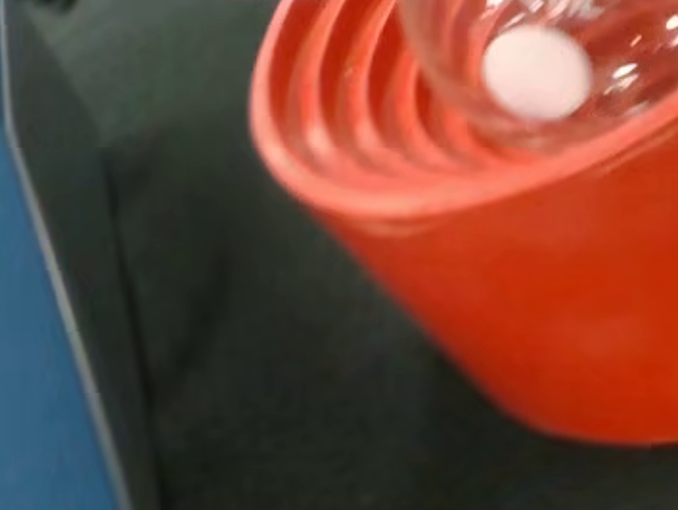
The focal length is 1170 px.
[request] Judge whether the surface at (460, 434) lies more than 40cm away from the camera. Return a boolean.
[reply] false
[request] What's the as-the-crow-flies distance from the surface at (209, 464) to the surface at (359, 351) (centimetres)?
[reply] 3.2cm or so.
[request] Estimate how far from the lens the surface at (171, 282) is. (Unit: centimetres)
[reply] It's 24.2cm away.
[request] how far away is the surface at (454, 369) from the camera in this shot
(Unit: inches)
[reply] About 7.0in from the camera.
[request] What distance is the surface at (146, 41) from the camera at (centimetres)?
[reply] Estimated at 32.9cm.
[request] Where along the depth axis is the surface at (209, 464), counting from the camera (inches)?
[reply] 7.8in or so.
